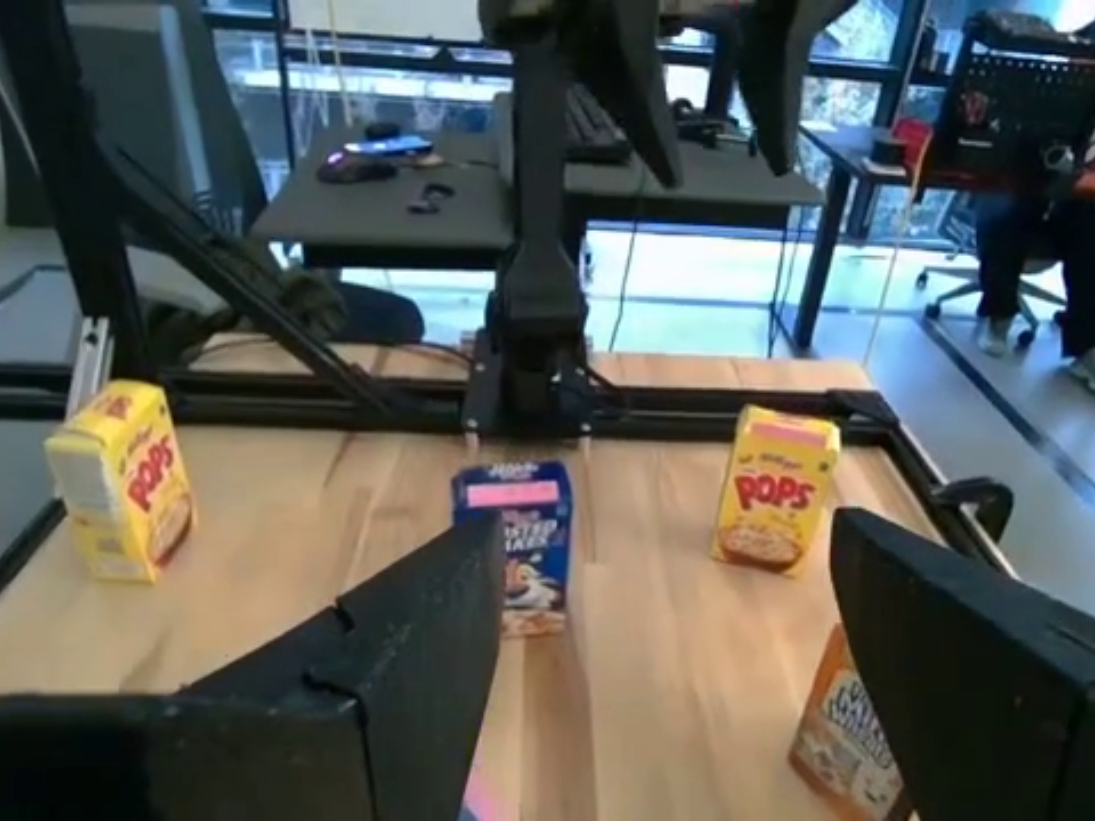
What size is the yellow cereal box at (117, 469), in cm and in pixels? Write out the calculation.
True span ≈ 13.3 cm
Edge pixels: (98, 397), (147, 580)
Apparent span = √((147 − 98)² + (580 − 397)²) = 189 px
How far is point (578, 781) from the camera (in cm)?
43.1
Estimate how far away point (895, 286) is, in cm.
358.4
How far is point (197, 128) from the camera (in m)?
1.481
